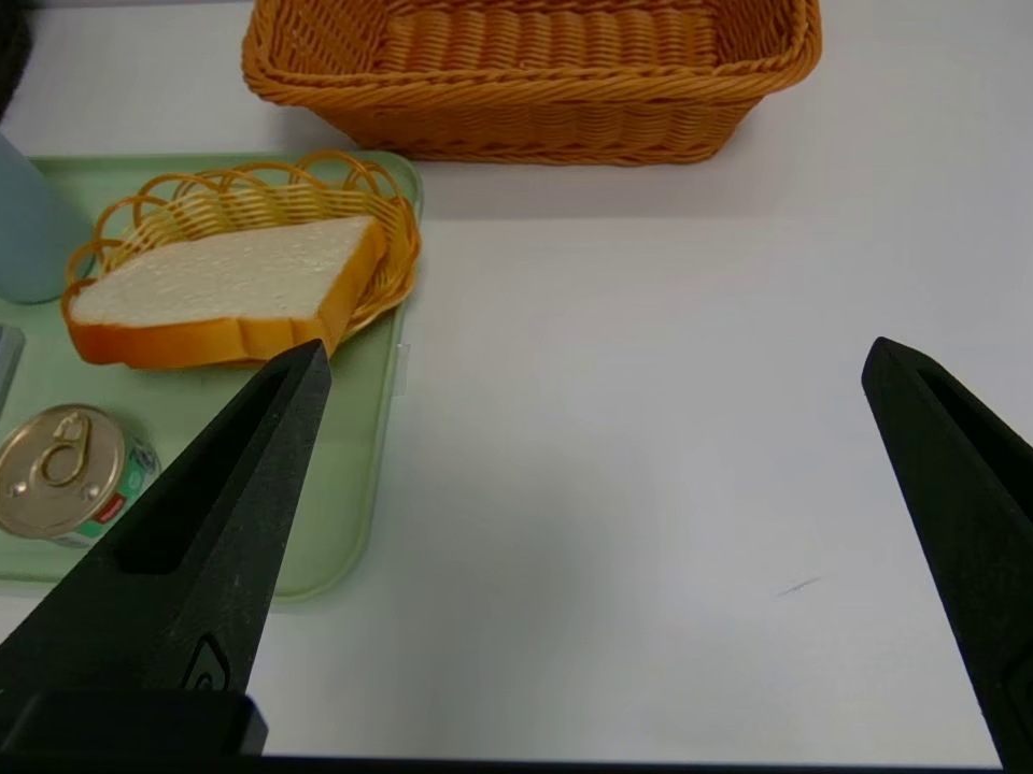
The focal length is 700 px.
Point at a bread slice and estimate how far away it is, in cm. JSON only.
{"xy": [229, 297], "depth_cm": 30.3}
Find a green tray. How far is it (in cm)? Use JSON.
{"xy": [163, 401], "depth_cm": 37.4}
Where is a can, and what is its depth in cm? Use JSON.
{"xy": [71, 471], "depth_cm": 32.2}
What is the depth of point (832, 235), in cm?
38.5
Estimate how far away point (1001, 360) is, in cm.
34.5
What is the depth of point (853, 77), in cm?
43.6
